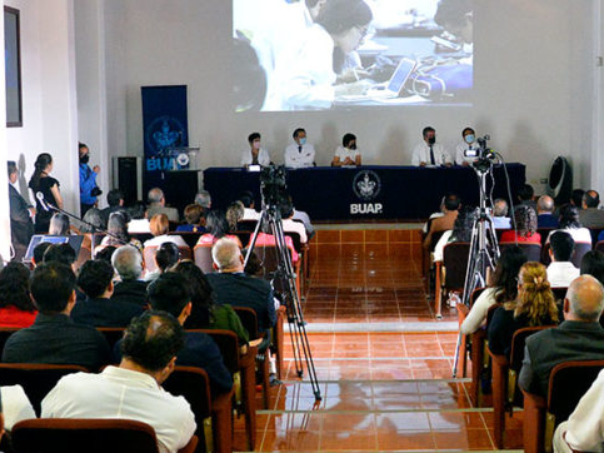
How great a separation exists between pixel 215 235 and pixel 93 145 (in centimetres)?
658

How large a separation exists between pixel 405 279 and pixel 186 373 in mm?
7207

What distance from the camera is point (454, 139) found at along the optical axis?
14.9 metres

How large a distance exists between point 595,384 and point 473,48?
1230 centimetres

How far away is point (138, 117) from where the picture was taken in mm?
15503

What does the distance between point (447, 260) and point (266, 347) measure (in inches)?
113

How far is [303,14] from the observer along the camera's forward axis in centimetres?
1489

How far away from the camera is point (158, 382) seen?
329 centimetres

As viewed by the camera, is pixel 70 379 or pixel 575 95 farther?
pixel 575 95

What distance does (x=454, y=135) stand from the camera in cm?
1490

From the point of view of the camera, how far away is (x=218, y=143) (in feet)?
50.0

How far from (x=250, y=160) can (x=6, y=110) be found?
348 centimetres

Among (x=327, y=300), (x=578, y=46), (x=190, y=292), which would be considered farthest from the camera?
(x=578, y=46)

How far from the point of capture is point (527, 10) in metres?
14.8

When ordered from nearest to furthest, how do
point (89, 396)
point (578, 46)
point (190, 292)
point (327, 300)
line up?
point (89, 396) → point (190, 292) → point (327, 300) → point (578, 46)

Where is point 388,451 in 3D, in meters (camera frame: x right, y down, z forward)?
(0.40, 1.03, 4.82)

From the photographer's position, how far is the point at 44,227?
37.0 ft

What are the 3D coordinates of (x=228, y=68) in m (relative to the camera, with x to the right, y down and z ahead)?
(-1.05, -2.28, 15.16)

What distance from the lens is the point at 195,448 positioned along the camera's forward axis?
139 inches

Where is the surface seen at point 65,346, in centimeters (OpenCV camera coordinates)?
(-86, 43, 391)

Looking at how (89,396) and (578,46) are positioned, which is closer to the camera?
(89,396)

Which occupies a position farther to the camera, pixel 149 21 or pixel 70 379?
pixel 149 21

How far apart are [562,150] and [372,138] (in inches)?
110
